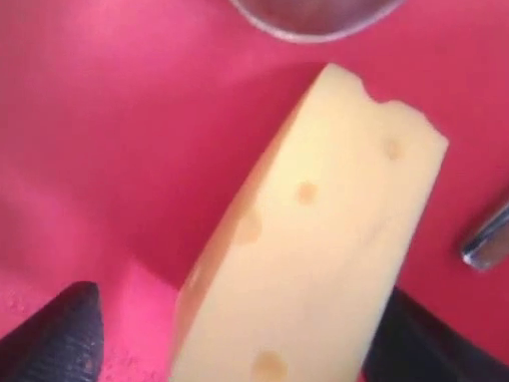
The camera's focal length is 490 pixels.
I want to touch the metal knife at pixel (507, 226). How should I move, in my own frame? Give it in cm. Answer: 6 to the right, 2 up, 0 forward
